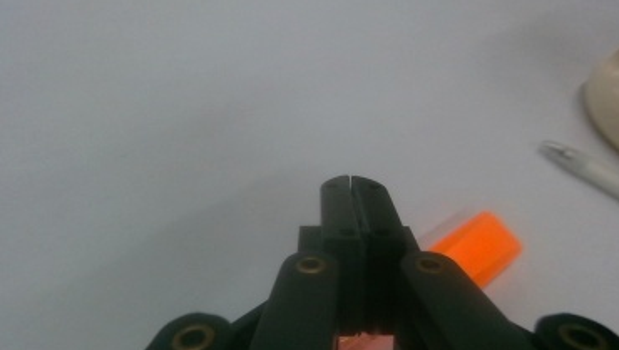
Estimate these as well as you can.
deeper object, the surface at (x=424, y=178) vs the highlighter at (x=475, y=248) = The surface at (x=424, y=178)
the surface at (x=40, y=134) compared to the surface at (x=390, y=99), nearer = The surface at (x=40, y=134)
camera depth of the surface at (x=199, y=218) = 154 mm
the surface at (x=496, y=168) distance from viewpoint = 192 mm
